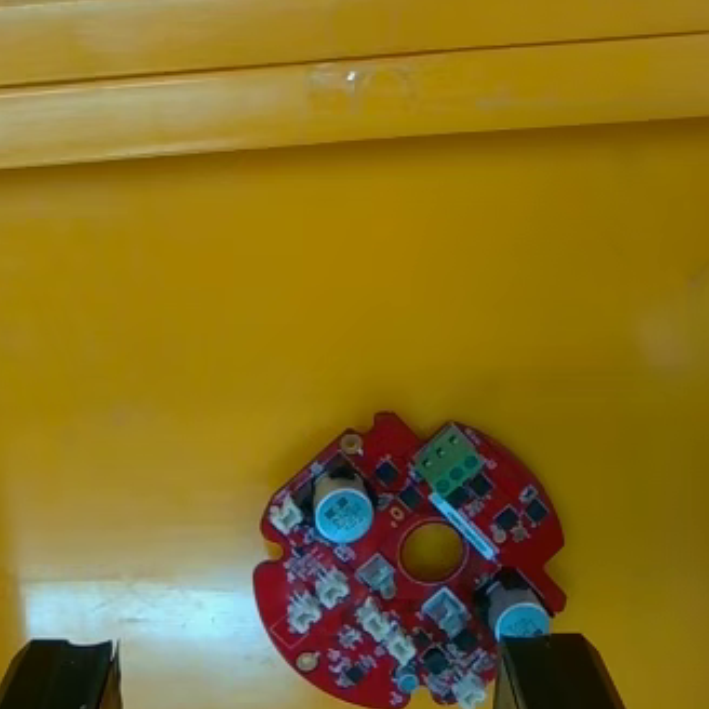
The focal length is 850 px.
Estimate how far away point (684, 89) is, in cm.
15.7
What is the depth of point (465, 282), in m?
0.235
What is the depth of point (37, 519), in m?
0.260
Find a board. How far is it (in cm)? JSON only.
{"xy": [413, 558], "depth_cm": 25.1}
